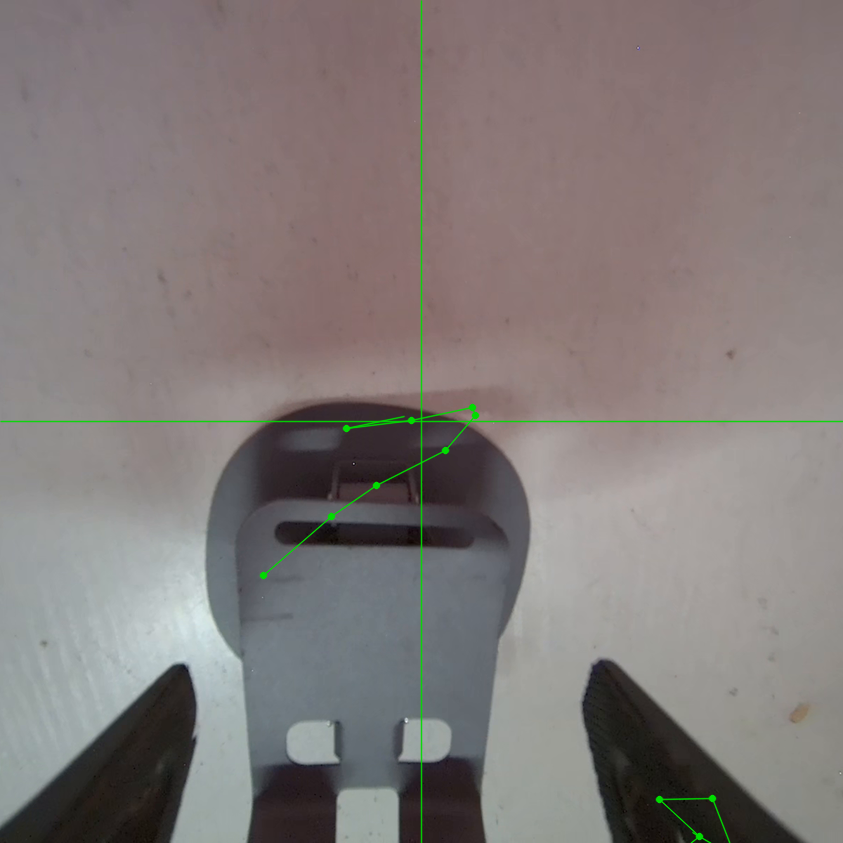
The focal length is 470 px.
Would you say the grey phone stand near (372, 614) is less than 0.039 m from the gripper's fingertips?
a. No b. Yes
b.
